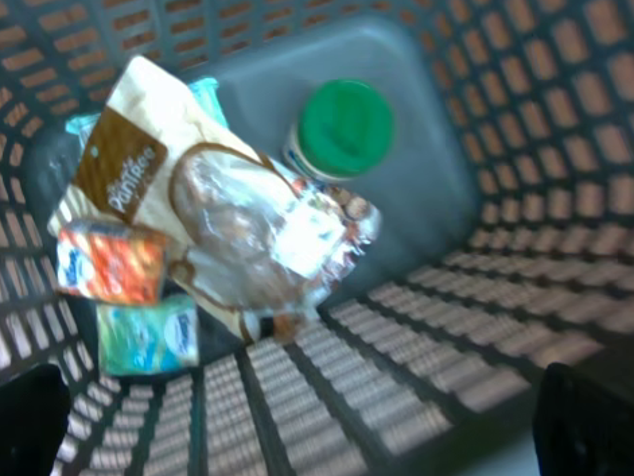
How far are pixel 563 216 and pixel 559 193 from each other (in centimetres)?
1.8

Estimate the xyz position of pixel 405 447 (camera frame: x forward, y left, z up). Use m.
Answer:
(0.167, -0.033, -0.078)

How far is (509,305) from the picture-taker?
257mm

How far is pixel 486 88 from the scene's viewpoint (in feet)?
1.156

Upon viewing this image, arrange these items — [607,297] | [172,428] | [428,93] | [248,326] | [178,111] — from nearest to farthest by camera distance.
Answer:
[607,297] → [172,428] → [178,111] → [248,326] → [428,93]

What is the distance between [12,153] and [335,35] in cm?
28.5

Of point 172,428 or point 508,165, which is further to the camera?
point 508,165

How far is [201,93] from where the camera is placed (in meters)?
0.340

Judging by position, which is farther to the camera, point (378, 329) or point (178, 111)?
point (178, 111)

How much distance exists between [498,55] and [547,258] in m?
0.149

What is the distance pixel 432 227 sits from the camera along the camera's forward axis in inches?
16.01

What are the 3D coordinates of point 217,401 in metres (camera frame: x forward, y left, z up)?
(0.273, 0.064, -0.104)

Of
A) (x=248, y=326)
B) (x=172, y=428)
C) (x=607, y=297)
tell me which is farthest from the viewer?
(x=248, y=326)

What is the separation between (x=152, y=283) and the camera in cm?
31.4

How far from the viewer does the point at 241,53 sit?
0.364m

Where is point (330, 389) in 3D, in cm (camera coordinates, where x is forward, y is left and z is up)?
(23.4, -0.7, -8.0)

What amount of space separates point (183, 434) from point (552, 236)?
0.908 ft

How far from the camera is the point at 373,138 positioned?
1.020 ft

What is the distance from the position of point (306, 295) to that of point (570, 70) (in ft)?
0.770

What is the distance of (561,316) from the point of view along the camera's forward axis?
223 mm

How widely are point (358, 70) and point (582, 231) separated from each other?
0.224m

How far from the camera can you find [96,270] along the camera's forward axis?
1.006 ft

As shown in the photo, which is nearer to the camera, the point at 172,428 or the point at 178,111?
the point at 172,428
